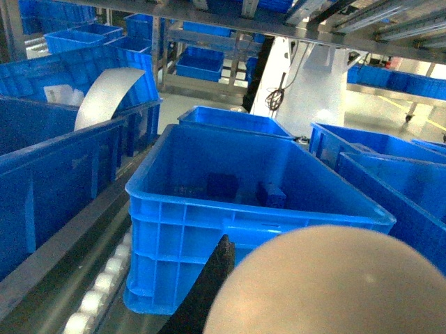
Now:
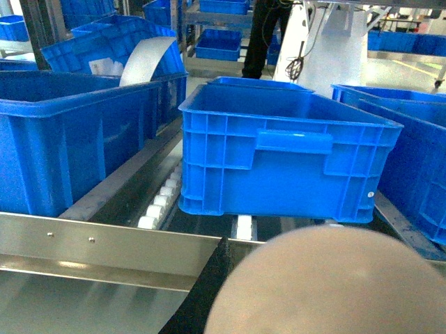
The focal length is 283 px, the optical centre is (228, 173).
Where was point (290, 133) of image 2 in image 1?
[264, 229]
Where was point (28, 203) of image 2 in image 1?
out of view
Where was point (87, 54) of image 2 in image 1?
[42, 79]
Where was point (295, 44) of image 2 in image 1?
[276, 75]
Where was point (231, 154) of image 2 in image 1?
[189, 245]
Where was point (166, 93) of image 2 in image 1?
[133, 126]
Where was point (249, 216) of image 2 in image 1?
hidden
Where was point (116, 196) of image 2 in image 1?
[44, 282]
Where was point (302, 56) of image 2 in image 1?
[283, 87]
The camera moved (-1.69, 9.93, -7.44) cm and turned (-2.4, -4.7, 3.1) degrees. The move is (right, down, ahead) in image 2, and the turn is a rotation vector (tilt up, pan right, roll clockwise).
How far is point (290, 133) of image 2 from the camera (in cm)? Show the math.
In image 1: (264, 229)
Lens distortion: small
Without the rotation = (264, 229) rotated by (2.4, 4.7, -3.1) degrees = (290, 215)
Shift in y = 215 - 133 = 82 px
Pixels from centre = 215 - 173 = 42 px
Depth = (focal length * move down - pixels from centre * move ahead) / shift = (283 * 9.93 - 42 * (-7.44)) / 82 = (2810.19 - (-312.48)) / 82 = 3122.67 / 82 = 38.1 cm
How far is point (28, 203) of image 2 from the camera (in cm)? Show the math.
In image 1: out of view, so can't triangulate
Depth by eye ≈ 36.8 cm
